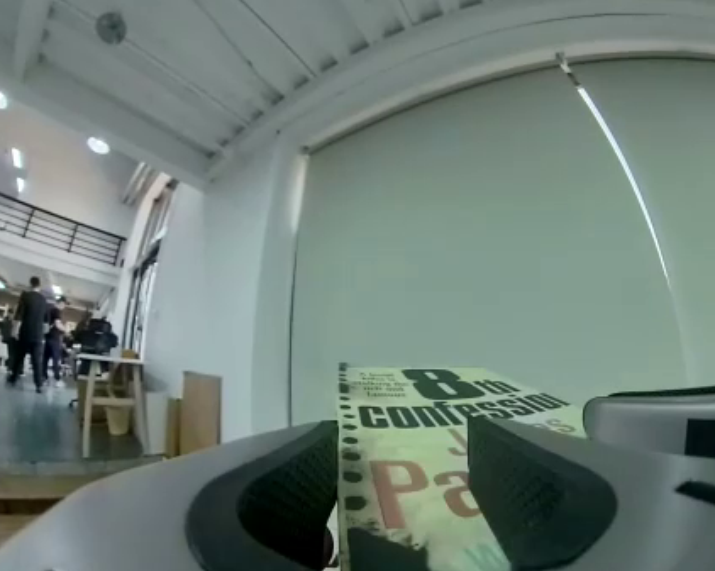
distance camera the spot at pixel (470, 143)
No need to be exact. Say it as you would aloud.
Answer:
one hundred six centimetres
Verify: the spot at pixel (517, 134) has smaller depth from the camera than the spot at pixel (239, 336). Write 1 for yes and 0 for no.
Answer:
1
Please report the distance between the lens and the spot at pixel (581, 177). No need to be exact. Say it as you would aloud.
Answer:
seventy-two centimetres
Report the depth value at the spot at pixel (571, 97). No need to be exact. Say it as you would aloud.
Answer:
seventy-nine centimetres
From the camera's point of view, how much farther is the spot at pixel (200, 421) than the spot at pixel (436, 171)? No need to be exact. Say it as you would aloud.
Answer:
thirty-one centimetres
